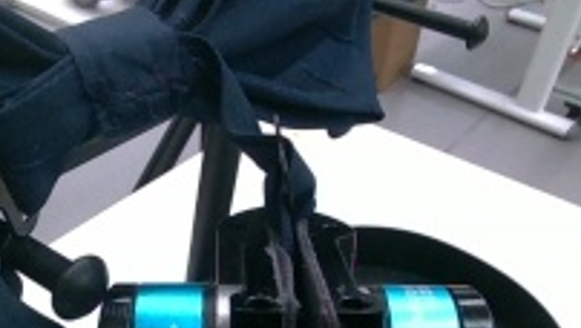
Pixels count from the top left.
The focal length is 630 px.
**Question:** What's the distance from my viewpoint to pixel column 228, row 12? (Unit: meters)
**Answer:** 0.14 m

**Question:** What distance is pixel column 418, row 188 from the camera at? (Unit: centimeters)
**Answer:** 46 cm

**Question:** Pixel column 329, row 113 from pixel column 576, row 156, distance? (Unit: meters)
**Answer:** 1.78 m

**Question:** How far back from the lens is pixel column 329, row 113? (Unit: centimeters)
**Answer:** 14 cm

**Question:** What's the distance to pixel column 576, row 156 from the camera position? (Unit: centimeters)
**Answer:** 176 cm

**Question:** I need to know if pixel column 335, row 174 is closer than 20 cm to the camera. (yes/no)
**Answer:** no

